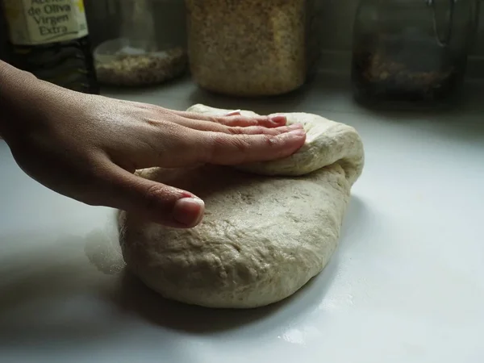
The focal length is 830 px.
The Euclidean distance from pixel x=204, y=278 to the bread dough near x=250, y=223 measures 5.8 centimeters.
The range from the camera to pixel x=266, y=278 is 58.4 centimeters.
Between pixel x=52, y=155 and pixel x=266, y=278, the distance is 17.6 centimeters.
